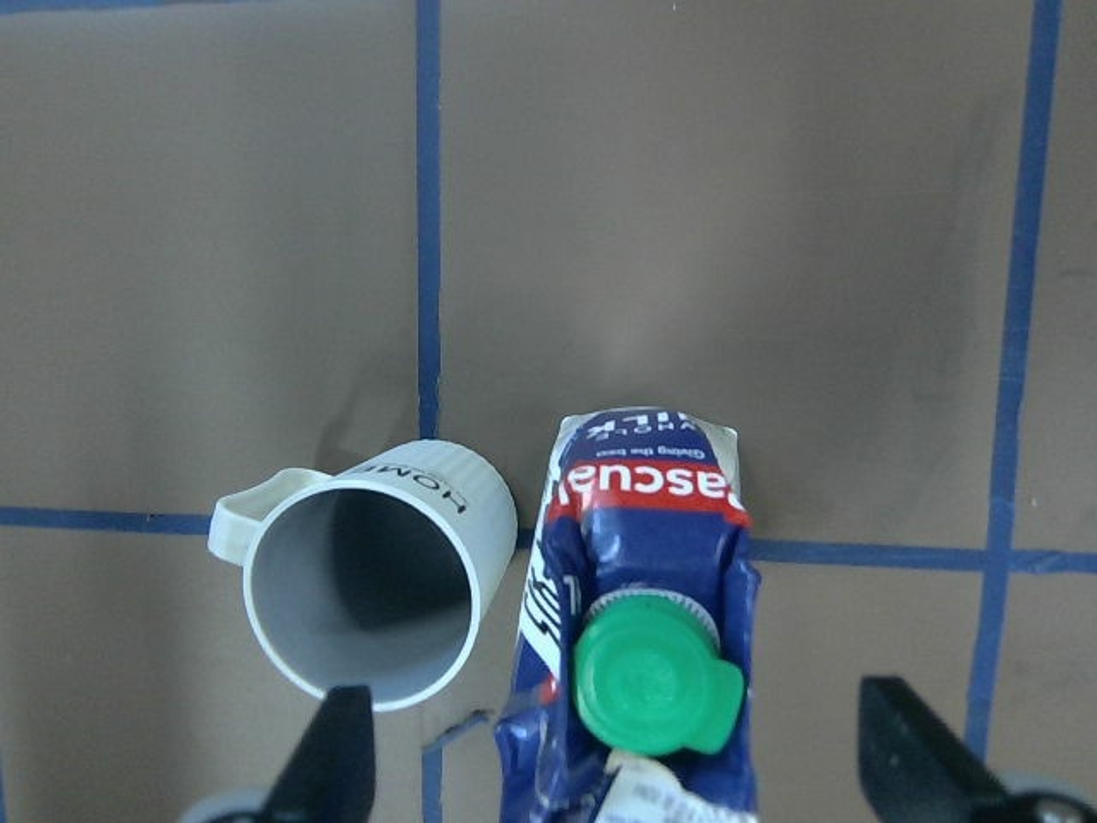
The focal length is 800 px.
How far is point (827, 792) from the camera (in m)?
0.36
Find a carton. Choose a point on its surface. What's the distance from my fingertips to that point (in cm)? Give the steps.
Where the fingertips would meet: pixel (610, 698), depth ≈ 16.0 cm
Carton: pixel (643, 636), depth ≈ 16.5 cm
Forward = object depth − fingertip depth = 16.5 − 16.0 = 0.5 cm
Right of the fingertips ≈ 0.7 cm
Down from the fingertips ≈ -1.1 cm
Straight-line distance = √(forward² + right² + down²) = √(0.5² + 0.7² + (-1.1)²) = 1.4 cm
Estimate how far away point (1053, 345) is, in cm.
32.0
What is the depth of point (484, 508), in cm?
30.7
